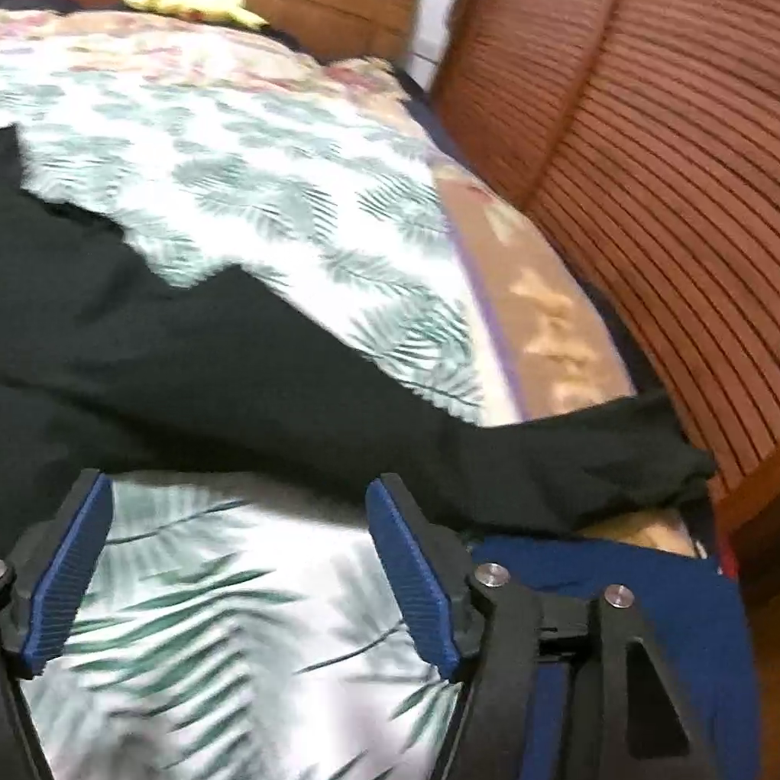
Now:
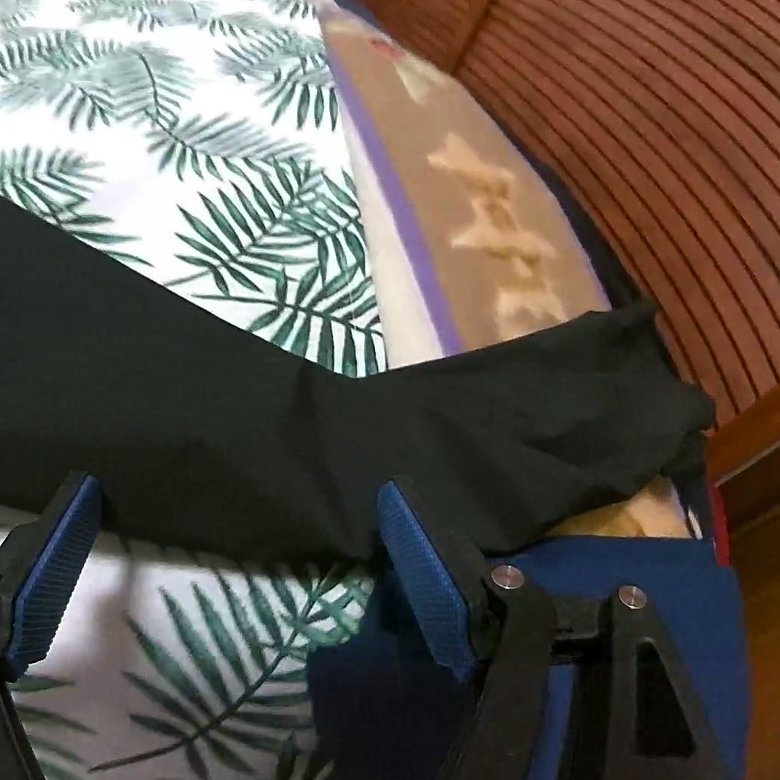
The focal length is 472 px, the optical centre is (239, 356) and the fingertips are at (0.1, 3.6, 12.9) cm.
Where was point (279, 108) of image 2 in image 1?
[408, 246]
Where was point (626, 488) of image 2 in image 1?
[641, 502]
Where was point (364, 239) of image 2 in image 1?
[470, 346]
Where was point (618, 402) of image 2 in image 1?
[637, 451]
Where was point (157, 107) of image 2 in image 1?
[317, 234]
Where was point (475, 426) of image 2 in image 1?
[542, 456]
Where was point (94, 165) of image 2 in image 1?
[281, 274]
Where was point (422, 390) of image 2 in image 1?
[510, 435]
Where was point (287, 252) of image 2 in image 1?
[420, 351]
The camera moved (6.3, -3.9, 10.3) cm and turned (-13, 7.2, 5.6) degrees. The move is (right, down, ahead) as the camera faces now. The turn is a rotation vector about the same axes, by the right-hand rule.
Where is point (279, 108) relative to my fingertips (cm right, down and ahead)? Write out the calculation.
In image 1: (408, 246)
Lens distortion: too large to triangulate
Depth ≈ 29.3 cm
Right of the camera ≈ 2.8 cm
Down from the camera ≈ -17.1 cm
Offset = (right, down, depth) − fingertips = (2.8, -17.1, 29.3) − (0.1, 3.6, 12.9) = (2.7, -20.7, 16.4) cm
If I closed now, would that point be between the fingertips? no
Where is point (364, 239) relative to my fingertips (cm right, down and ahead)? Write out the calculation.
In image 1: (470, 346)
Lens distortion: too large to triangulate
Depth ≈ 23.5 cm
Right of the camera ≈ 6.6 cm
Down from the camera ≈ -6.1 cm
Offset = (right, down, depth) − fingertips = (6.6, -6.1, 23.5) − (0.1, 3.6, 12.9) = (6.5, -9.7, 10.6) cm
If I closed now, would that point be between the fingertips? no
